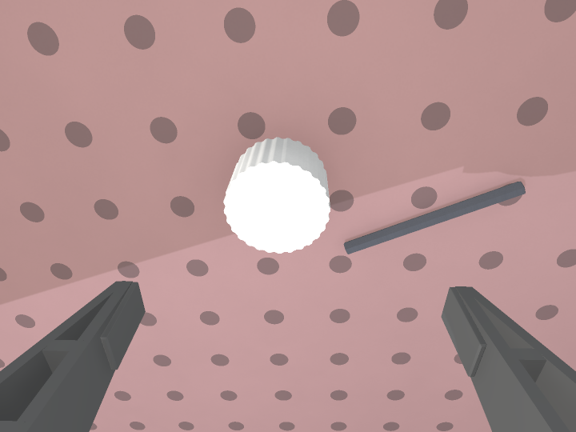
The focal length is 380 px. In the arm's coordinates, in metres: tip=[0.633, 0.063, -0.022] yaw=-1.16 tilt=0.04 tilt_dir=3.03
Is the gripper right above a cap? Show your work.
Cap: pixel (278, 196)
Going straight down, the gripper lands at: (296, 211)
Gap right in the image ≈ -0.007 m
Gap up in the image ≈ 0.007 m
Image right, in the arm's axes = (cos(yaw), sin(yaw)) = (cos(-1.16), sin(-1.16)) = (0.399, -0.917)
Image up, in the arm's axes = (-sin(yaw), cos(yaw)) = (0.917, 0.399)
Move = gap right · image right + gap up · image up = -0.007 · (0.399, -0.917) + 0.007 · (0.917, 0.399) = (0.004, 0.009) m
New position = tip + move = (0.633, 0.063) + (0.004, 0.009) = (0.637, 0.072) m
Distance to move = √(0.004² + 0.009²) = 0.010 m
Lined up (within 0.02 m)? 0.010 < 0.02, so yes
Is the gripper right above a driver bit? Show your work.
Driver bit: pixel (436, 217)
Going straight down, the gripper lands at: (296, 211)
Gap right in the image ≈ 0.063 m
Gap up in the image ≈ -0.013 m
Image right, in the arm's axes = (cos(yaw), sin(yaw)) = (cos(-1.16), sin(-1.16)) = (0.399, -0.917)
Image up, in the arm's axes = (-sin(yaw), cos(yaw)) = (0.917, 0.399)
Move = gap right · image right + gap up · image up = 0.063 · (0.399, -0.917) + (-0.013) · (0.917, 0.399) = (0.013, -0.063) m
New position = tip + move = (0.633, 0.063) + (0.013, -0.063) = (0.646, 0.000) m
Distance to move = √(0.013² + (-0.063)²) = 0.064 m
Lined up (within 0.02 m)? 0.064 ≥ 0.02, so no
